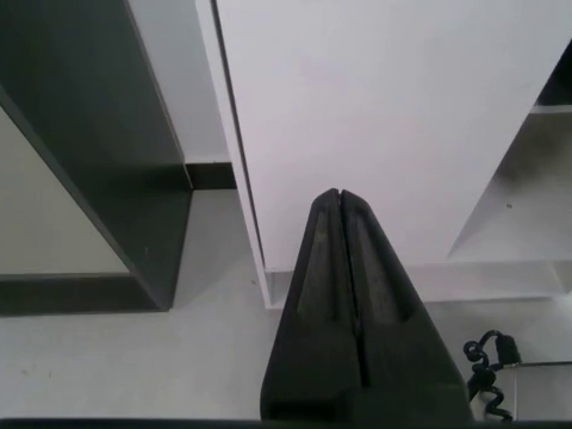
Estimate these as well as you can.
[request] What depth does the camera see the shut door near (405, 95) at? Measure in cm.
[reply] 28.8 centimeters, roughly.
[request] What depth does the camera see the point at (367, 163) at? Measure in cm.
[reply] 34.5 centimeters, roughly.
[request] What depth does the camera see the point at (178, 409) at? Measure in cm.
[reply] 52.9 centimeters, roughly.
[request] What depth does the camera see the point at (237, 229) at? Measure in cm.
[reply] 69.0 centimeters, roughly.
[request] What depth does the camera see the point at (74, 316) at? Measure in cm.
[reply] 60.8 centimeters, roughly.
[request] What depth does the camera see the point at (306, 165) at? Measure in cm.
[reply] 34.6 centimeters, roughly.
